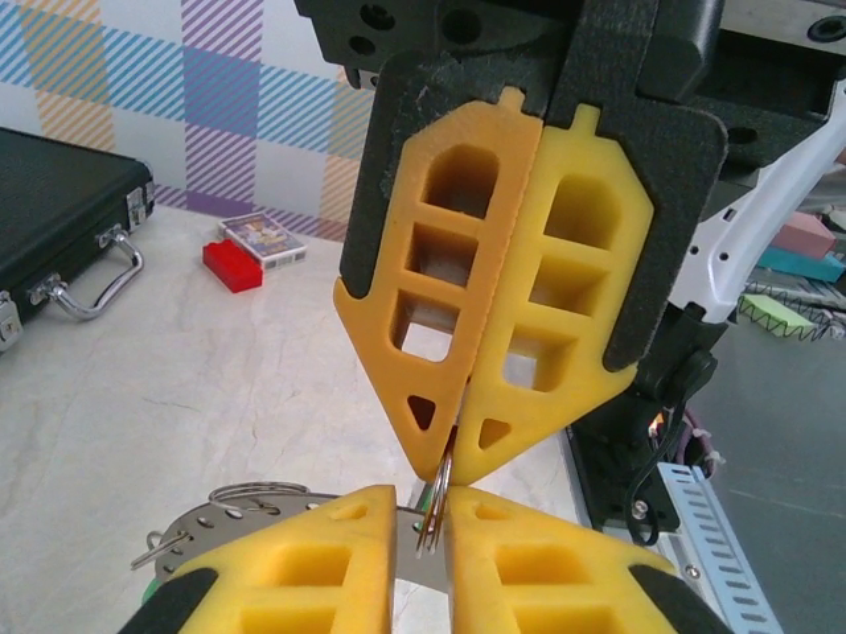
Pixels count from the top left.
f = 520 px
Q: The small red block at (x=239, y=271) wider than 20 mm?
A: yes
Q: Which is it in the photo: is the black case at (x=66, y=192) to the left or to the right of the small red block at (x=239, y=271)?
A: left
